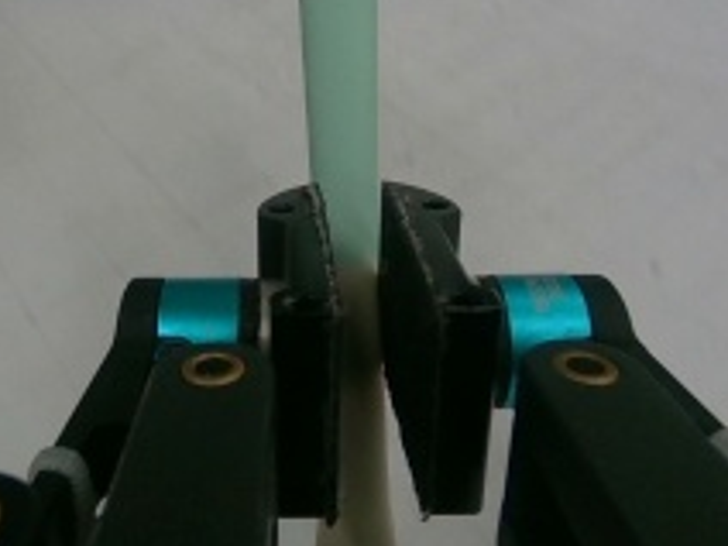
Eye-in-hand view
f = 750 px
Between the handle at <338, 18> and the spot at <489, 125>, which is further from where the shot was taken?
The spot at <489, 125>
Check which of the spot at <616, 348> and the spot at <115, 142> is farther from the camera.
The spot at <115, 142>
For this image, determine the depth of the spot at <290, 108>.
22.6 centimeters
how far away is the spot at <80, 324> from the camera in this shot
17.7 centimeters
